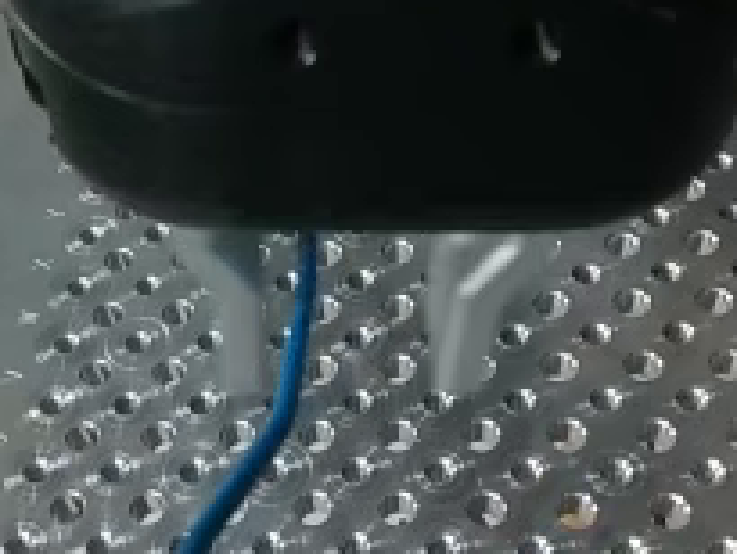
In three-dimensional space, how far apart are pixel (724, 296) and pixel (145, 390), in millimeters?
152mm

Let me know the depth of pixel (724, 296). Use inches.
11.5in

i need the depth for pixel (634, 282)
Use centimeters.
29.7cm

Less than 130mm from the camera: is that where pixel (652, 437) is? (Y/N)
N

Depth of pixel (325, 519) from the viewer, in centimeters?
25.7cm

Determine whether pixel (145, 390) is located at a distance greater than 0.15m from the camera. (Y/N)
Y

